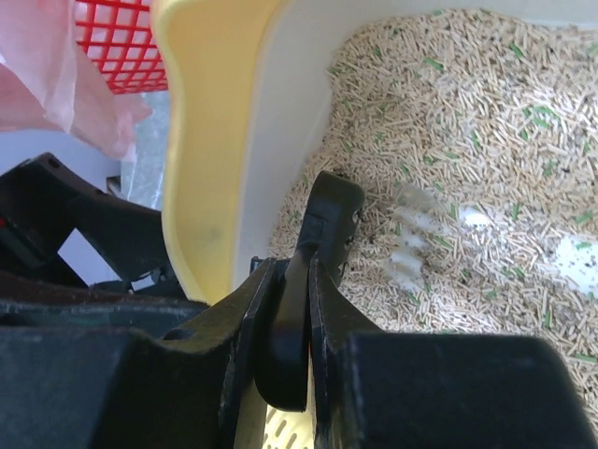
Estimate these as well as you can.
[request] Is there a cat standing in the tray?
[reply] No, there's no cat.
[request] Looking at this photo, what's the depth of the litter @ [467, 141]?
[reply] 21.2 centimetres.
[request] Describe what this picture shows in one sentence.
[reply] A black gripper reaches over the edge of a yellow and white tray filled with beige pellet litter with green bits, with a red basket and pink plastic bag in the upper left corner.
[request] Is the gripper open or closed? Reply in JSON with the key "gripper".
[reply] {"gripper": "closed"}
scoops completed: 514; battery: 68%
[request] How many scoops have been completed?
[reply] 514 scoops
